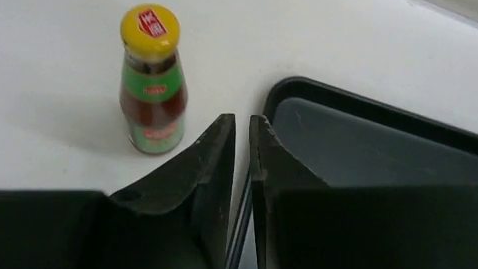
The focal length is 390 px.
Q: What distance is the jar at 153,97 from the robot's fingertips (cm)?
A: It's 12.7 cm.
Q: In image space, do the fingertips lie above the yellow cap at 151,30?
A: No.
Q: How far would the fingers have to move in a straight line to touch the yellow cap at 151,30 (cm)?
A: It's 9.6 cm.
